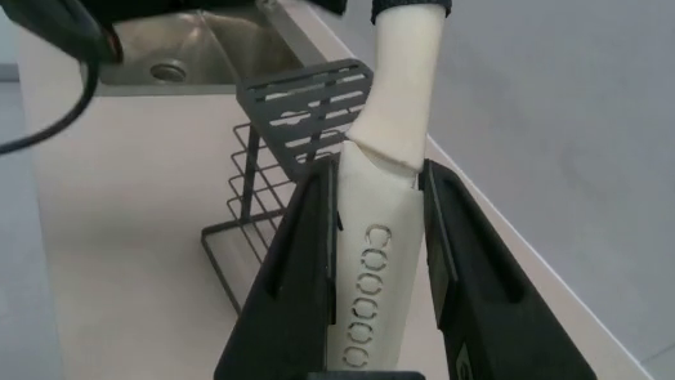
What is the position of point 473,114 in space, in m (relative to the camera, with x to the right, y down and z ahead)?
(0.229, -0.128, 0.702)

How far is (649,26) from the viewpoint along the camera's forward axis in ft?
1.54

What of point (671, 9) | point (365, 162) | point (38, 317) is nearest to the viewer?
point (365, 162)

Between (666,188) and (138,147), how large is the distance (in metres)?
0.66

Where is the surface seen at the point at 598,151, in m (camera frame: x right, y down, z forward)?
(0.339, -0.050, 0.536)

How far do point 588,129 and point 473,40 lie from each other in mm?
241

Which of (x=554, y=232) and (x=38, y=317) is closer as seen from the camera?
(x=554, y=232)

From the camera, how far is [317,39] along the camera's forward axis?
3.141 feet

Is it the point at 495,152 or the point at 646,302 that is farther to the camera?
the point at 495,152

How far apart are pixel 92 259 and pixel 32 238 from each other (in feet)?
3.53

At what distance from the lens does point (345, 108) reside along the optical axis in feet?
1.22

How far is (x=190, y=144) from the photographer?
23.59 inches

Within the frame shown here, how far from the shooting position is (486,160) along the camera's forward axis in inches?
27.24

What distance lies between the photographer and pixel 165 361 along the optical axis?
0.39 metres

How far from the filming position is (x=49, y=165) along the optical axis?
49.8cm

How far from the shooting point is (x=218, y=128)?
646 millimetres

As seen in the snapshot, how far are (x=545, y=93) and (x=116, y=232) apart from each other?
22.87 inches

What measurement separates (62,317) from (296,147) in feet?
0.89

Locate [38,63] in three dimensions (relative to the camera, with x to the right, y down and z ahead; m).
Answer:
(-0.440, -0.186, 0.622)

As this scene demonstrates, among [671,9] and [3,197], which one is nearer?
[671,9]

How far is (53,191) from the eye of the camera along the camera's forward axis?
47.5cm

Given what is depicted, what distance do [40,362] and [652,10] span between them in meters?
1.39

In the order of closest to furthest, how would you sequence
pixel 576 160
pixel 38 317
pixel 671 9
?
pixel 671 9 < pixel 576 160 < pixel 38 317
